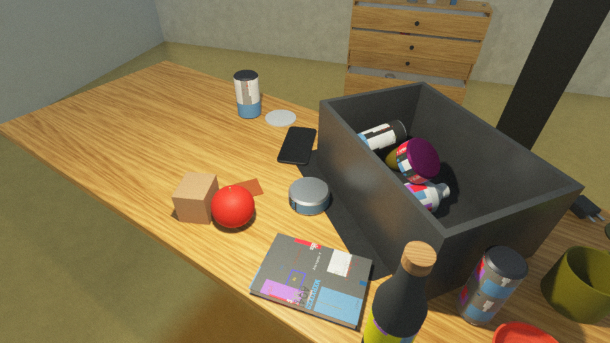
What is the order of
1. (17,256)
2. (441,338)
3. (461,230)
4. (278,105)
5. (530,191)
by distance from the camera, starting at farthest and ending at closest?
(17,256) > (278,105) > (530,191) > (441,338) > (461,230)

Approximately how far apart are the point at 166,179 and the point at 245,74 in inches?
13.58

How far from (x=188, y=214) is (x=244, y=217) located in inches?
4.50

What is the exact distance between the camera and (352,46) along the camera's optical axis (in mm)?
2220

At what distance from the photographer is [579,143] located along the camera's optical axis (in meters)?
2.199

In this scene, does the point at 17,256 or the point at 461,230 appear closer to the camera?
the point at 461,230

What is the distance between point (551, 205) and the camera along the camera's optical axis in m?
0.483

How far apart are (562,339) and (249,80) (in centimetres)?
80.8

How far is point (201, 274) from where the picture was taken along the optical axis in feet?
4.615

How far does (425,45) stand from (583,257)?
1842 millimetres

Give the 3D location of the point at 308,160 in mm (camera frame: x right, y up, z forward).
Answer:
(9, 27, 796)

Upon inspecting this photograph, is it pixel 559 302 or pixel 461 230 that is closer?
pixel 461 230

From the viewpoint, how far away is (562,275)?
501 mm

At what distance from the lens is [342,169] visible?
2.147 feet

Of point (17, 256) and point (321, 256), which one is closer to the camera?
point (321, 256)

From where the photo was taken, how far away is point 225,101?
1018 millimetres

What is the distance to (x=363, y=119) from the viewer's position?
74.2cm

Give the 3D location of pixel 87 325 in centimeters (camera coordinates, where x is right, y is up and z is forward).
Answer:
(-81.0, -57.4, 123.5)

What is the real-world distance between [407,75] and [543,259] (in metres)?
2.063

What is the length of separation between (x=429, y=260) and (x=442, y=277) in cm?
20.8

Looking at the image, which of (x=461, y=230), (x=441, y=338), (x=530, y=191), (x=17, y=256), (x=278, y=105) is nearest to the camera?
(x=461, y=230)

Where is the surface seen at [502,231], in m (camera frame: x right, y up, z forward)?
(0.280, -0.086, 0.471)

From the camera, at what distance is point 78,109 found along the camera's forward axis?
38.17 inches
